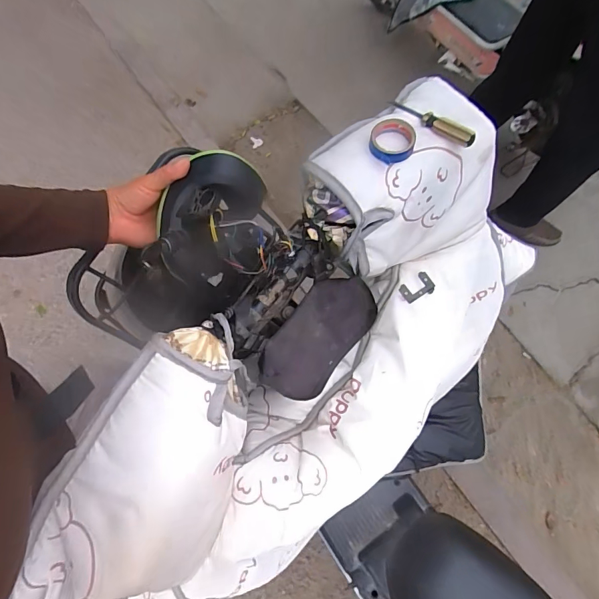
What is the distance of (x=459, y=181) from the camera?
1.642ft

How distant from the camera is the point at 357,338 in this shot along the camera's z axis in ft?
1.83

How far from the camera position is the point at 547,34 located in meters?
1.13

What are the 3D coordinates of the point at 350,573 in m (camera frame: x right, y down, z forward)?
(0.112, 0.602, 0.868)

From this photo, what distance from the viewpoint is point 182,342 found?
1.323ft

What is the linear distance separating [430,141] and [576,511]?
1259 millimetres

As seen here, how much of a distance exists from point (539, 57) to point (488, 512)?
1.37 metres

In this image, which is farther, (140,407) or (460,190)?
(460,190)

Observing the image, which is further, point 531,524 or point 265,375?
point 531,524

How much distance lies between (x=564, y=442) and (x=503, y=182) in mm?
1010

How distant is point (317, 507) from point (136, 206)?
433mm

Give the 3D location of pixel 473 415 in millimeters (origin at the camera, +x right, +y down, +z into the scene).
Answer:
(428, 285, 970)

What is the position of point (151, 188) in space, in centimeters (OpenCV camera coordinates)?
(-17.1, -12.7, 45.4)

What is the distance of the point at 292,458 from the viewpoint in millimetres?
527

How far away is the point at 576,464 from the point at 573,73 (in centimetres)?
115.4

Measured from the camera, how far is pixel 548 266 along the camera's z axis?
4.637 ft

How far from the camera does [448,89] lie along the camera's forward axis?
0.51 m

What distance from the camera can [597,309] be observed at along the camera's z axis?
1.36 metres

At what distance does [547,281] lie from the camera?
4.604 ft

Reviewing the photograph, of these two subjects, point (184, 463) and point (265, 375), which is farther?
point (265, 375)

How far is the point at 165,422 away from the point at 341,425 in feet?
0.89

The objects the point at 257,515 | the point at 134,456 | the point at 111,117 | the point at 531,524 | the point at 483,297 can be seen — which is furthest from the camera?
the point at 111,117

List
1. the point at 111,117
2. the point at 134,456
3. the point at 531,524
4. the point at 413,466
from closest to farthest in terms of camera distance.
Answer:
the point at 134,456, the point at 413,466, the point at 531,524, the point at 111,117
